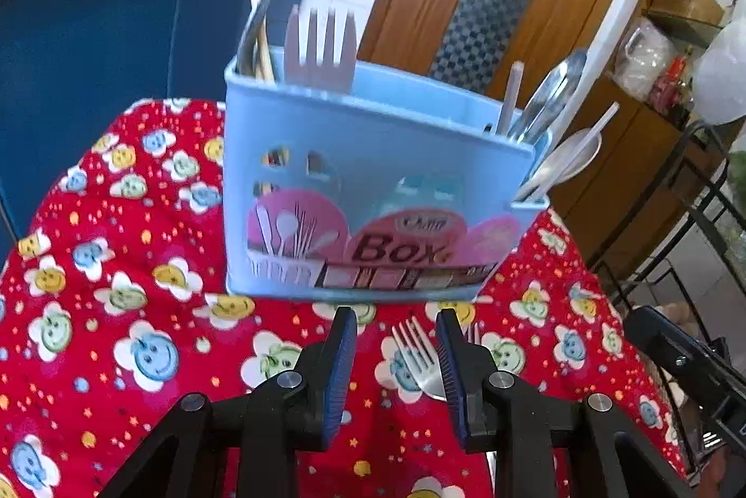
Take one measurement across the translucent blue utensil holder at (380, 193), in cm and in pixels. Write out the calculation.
True size ≈ 14.2 cm
Edge pixels: (385, 67), (385, 301)
Size in the image = 301 − 67 = 234 px
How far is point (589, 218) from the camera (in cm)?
92.2
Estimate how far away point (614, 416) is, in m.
0.057
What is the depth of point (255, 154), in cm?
12.5
